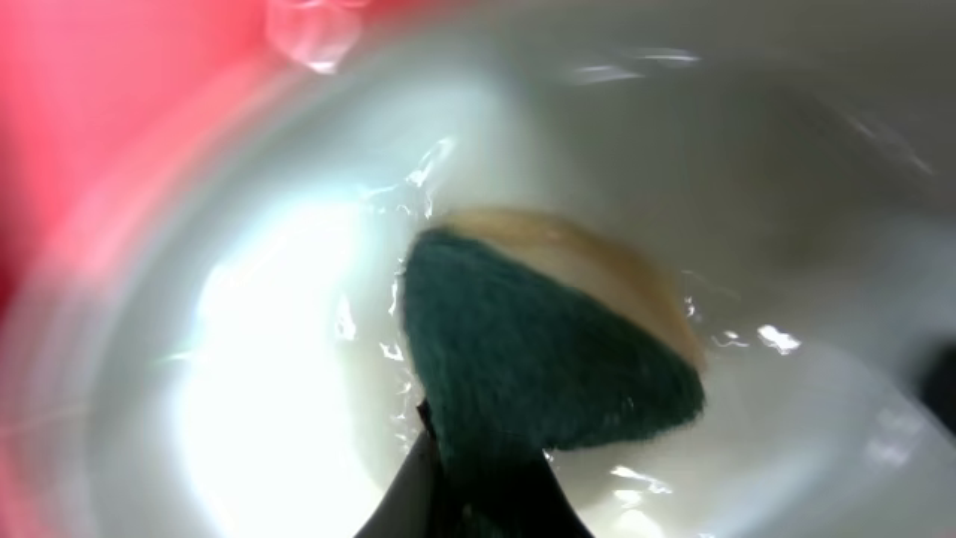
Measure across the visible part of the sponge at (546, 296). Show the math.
Actual size ~ 4.2 cm
Opposite edges: (538, 213), (563, 449)
Size in the image = sqrt((563 - 538)**2 + (449 - 213)**2) = 237 px
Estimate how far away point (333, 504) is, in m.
0.097
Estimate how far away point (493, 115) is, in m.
0.072
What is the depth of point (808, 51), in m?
0.072
